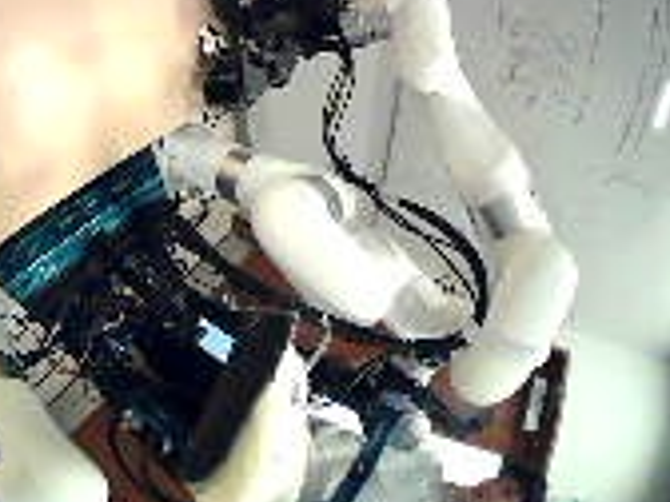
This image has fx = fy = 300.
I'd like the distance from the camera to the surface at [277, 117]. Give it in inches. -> around 53.8 inches
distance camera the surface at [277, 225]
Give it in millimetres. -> around 320 millimetres
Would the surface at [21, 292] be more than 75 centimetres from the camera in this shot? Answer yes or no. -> no
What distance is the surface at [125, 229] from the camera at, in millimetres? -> around 441 millimetres
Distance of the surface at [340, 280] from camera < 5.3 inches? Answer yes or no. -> no
